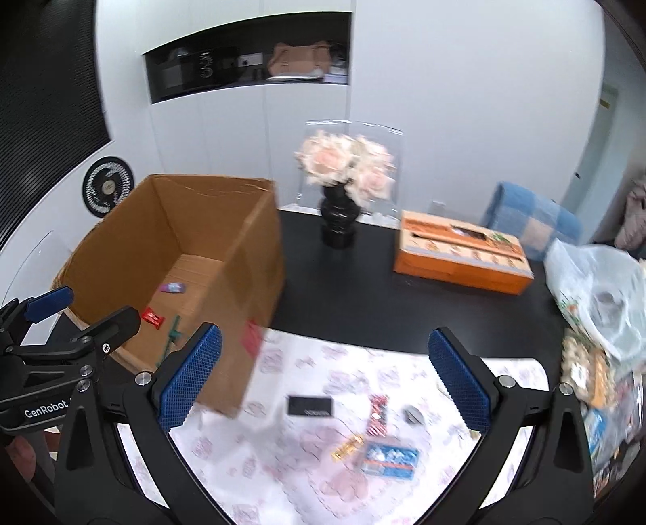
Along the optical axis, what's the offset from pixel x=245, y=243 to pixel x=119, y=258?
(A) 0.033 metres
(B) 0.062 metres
B
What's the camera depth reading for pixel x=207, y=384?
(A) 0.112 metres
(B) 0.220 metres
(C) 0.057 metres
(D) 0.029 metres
B
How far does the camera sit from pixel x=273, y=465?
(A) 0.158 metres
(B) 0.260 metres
B
